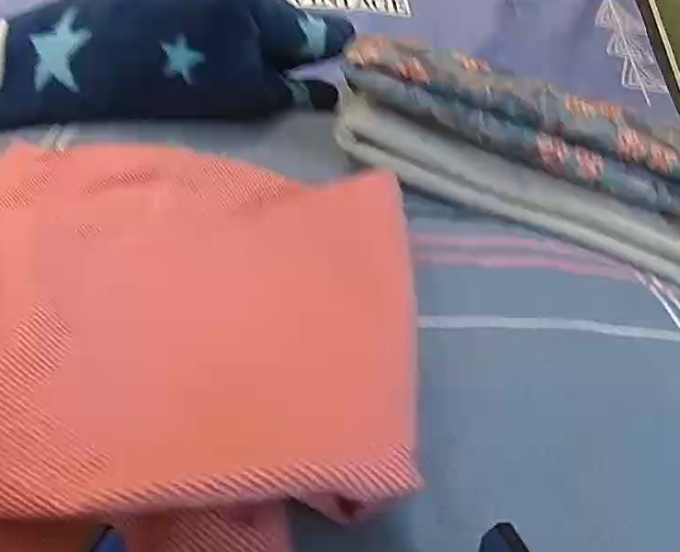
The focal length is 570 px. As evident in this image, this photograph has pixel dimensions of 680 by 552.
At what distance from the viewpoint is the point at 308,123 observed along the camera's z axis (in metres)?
0.330

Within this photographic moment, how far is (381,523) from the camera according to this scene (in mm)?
132

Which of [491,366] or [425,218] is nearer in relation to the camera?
[491,366]

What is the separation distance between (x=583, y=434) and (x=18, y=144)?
0.987 ft

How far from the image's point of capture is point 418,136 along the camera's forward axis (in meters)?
0.263

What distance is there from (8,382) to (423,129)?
8.24 inches

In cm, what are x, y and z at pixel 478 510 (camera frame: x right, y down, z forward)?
(3.8, 6.1, 13.9)

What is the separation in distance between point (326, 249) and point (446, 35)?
62.4cm

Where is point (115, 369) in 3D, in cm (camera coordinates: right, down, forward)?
(-5.8, 2.3, 13.8)

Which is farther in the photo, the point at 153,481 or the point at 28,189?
the point at 28,189

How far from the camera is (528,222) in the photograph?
0.263m

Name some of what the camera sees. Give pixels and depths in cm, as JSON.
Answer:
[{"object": "bed", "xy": [622, 460], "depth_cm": 16.1}, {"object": "pink garment", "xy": [25, 332], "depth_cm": 14.2}]

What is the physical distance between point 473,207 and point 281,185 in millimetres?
91

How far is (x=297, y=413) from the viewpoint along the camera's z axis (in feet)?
0.421

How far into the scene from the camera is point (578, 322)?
0.696ft

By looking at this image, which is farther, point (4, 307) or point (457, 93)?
point (457, 93)

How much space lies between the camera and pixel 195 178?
0.243 meters

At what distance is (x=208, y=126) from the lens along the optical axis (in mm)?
318
